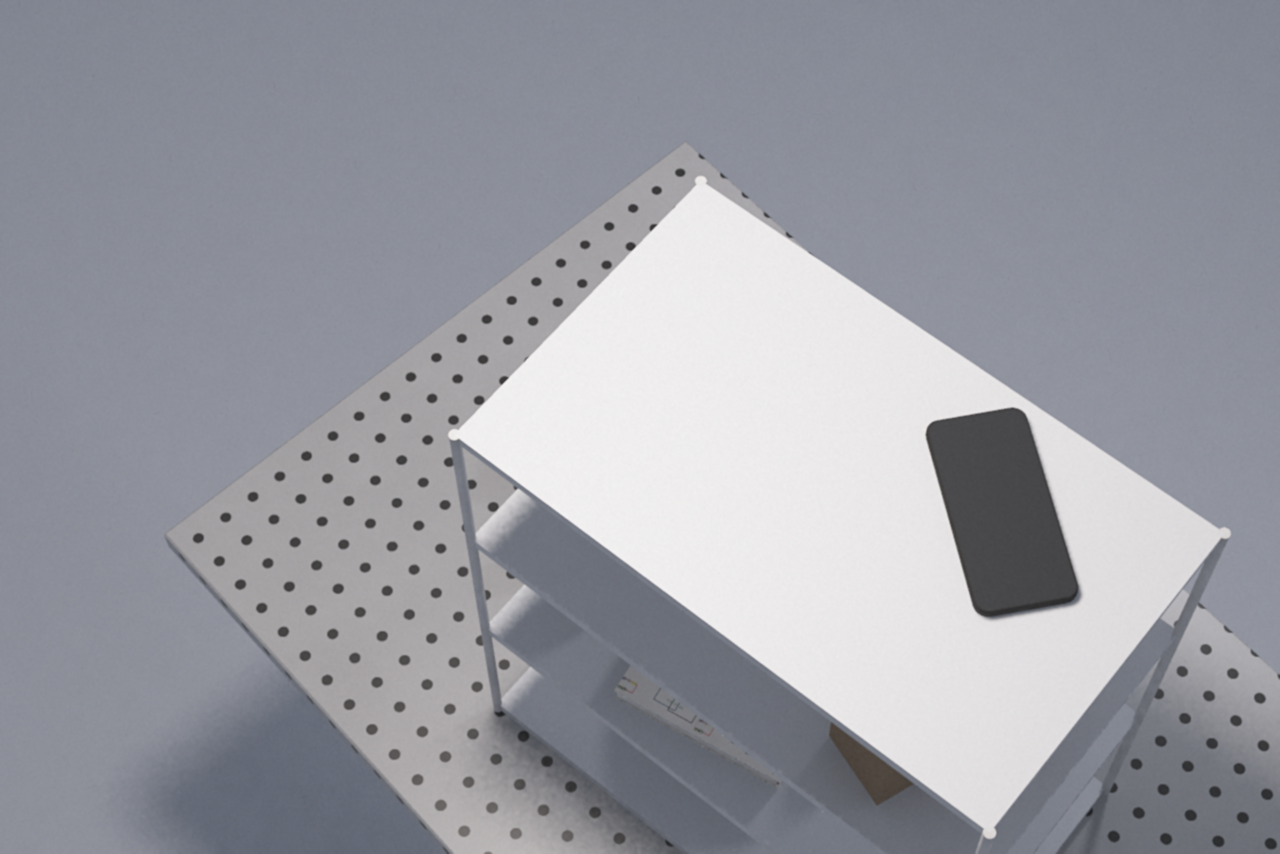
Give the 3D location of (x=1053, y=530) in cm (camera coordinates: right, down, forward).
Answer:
(28.1, 7.0, 164.8)

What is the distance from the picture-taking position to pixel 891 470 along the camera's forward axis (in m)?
1.680

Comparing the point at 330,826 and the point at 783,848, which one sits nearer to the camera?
the point at 783,848

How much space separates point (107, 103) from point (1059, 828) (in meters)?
2.035

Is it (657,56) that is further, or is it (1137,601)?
(657,56)

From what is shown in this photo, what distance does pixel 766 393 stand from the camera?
5.610 ft

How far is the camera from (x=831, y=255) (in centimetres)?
341.6

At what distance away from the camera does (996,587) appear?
5.341ft

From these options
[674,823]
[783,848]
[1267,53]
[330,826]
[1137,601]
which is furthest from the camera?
[1267,53]

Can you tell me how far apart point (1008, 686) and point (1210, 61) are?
2.176m

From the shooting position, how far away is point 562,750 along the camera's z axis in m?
2.115

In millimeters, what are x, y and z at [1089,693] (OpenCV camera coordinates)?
(297, 176, 1600)

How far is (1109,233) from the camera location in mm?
3430

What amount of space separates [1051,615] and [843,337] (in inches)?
9.97

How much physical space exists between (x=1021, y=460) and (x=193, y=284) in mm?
1957

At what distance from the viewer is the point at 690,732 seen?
1928 mm

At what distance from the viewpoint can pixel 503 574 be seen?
2.208 meters
